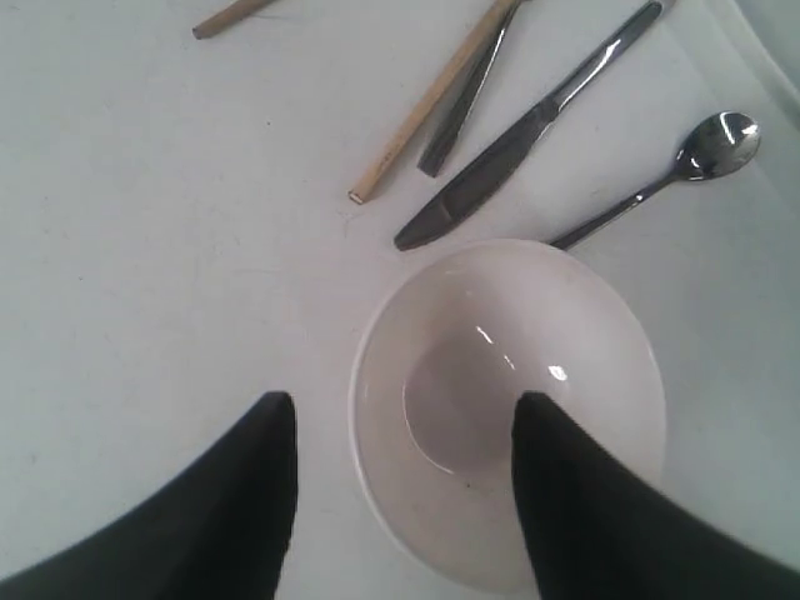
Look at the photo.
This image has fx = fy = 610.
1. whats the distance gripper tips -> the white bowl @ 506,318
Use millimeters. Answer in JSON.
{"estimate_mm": 133}
